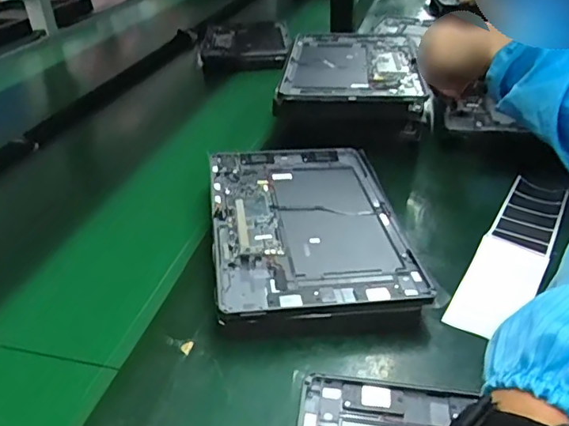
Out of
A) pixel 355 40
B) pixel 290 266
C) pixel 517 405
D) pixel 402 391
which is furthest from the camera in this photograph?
pixel 355 40

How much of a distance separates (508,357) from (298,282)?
0.190 metres

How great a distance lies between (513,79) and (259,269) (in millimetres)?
318

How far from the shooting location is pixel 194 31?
111.4 centimetres

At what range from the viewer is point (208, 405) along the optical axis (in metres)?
0.349

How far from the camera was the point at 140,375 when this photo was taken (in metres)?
0.367

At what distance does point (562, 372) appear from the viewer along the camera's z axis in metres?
0.229

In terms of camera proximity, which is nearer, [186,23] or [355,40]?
[355,40]

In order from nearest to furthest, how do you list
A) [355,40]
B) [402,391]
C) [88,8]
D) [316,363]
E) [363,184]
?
[402,391], [316,363], [363,184], [355,40], [88,8]

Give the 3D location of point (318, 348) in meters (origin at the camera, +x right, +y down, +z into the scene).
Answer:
(0.026, 0.102, 0.395)

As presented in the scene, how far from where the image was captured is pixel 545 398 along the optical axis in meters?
0.226

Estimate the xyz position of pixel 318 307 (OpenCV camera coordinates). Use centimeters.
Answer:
(2.5, 7.0, 38.9)

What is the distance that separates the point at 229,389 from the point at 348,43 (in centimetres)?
55.1

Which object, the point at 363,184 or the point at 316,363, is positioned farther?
the point at 363,184

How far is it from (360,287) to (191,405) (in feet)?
0.513

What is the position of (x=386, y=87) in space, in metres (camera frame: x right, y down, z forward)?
(0.116, -0.143, 0.605)

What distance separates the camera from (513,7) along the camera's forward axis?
0.669 m

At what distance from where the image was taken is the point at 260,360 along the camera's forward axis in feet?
1.258

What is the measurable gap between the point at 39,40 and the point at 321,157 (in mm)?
869

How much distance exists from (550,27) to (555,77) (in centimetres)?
29.3

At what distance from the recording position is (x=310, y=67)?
67.0cm

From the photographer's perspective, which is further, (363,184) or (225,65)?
(225,65)

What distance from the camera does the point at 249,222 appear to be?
1.595ft
